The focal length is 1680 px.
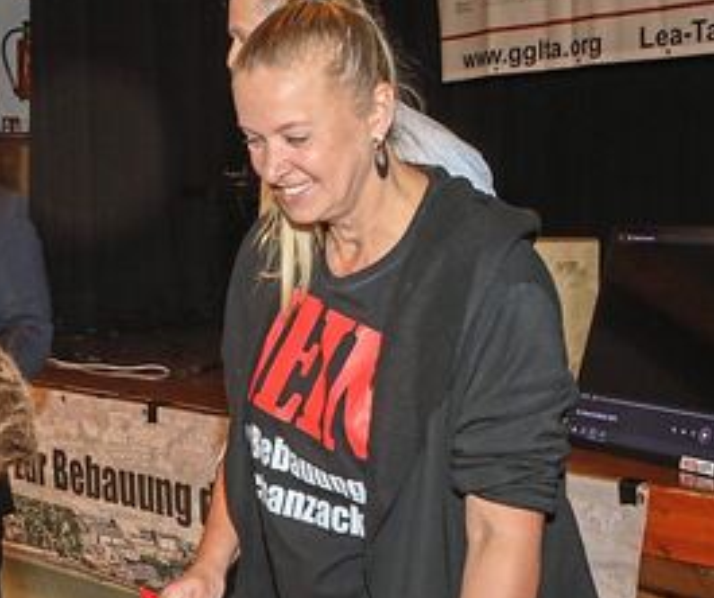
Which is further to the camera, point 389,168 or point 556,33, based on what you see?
point 556,33

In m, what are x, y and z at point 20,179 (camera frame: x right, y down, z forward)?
(-1.49, -0.53, 7.39)

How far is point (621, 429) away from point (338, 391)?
1.80 meters

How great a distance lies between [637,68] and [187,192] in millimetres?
1921

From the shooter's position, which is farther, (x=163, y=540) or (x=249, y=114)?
(x=163, y=540)

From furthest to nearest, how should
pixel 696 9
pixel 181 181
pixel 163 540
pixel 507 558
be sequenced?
pixel 181 181 → pixel 696 9 → pixel 163 540 → pixel 507 558

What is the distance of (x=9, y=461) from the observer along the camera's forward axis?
1.18 m

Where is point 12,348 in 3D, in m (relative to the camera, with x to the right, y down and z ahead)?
(-0.70, 0.10, 3.38)

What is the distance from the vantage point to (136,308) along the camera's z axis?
695 cm

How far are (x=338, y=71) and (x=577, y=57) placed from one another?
405cm

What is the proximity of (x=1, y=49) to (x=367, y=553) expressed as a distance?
6.15m

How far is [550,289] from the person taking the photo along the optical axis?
1.75 m

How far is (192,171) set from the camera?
7.07 metres

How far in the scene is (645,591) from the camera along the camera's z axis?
3318mm

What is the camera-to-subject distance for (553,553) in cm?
177

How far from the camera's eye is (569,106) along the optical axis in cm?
617

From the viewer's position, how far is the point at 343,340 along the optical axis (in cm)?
182

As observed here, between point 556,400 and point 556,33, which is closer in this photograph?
point 556,400

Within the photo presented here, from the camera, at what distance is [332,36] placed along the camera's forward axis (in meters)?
1.75

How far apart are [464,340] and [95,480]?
9.51 ft

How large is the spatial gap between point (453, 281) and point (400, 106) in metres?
0.41

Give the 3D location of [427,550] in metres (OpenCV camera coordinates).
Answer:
(0.07, 0.25, 1.70)

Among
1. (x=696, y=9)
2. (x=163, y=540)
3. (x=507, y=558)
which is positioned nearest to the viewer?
(x=507, y=558)
